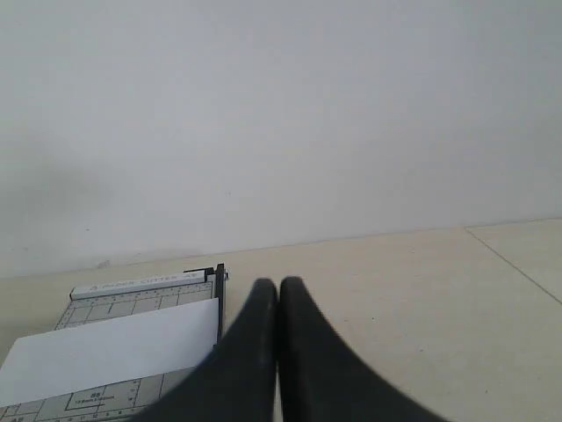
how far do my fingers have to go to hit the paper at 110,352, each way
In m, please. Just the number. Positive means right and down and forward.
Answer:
(-0.163, +0.226, +0.249)
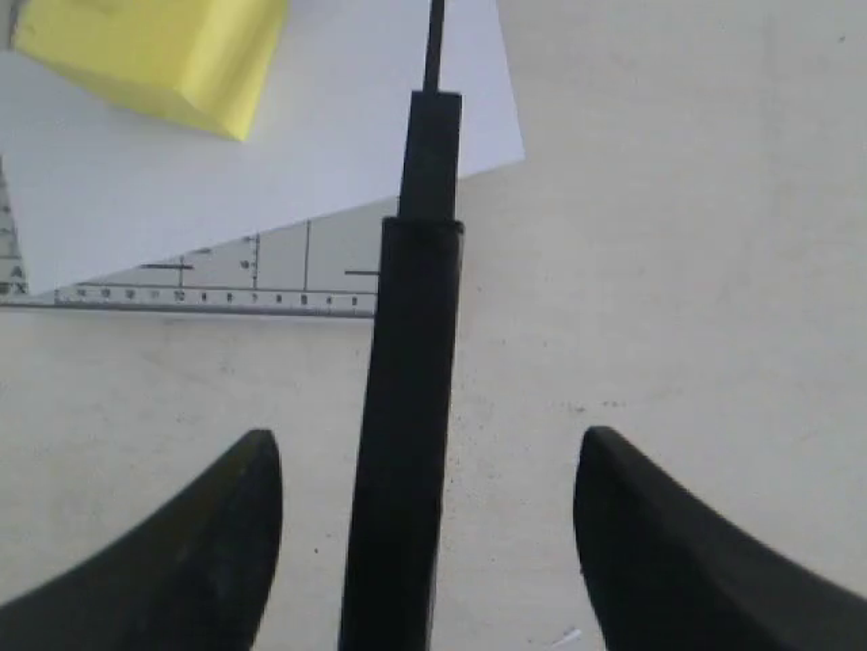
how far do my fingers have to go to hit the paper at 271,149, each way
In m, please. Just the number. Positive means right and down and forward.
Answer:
(-0.062, -0.033, +0.175)
